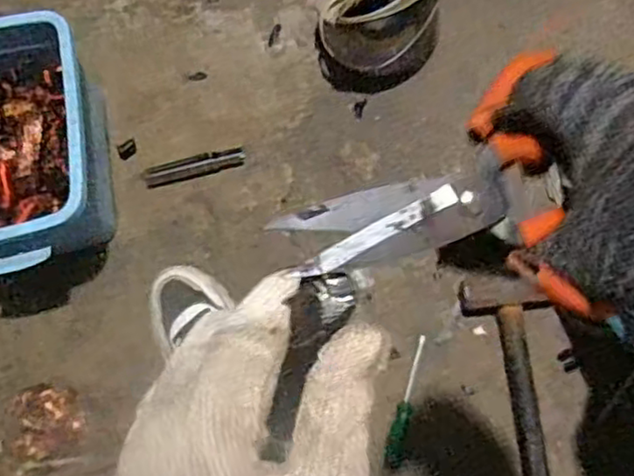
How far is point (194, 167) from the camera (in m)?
0.849
